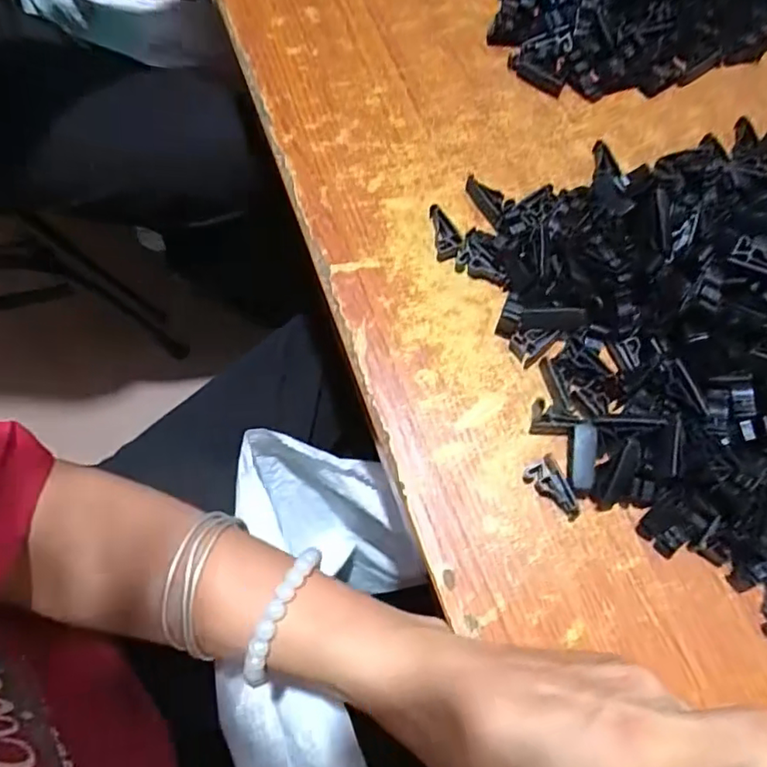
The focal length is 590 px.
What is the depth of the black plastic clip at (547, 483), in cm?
27.3
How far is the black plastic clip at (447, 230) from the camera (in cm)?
31.9
